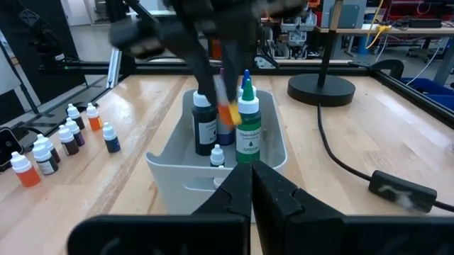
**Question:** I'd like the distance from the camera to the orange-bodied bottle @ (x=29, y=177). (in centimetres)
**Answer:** 30

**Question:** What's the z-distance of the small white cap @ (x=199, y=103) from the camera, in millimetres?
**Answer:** 306

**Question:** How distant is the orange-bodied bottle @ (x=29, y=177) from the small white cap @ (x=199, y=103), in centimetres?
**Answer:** 24

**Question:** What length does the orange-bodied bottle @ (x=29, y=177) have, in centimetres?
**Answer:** 5

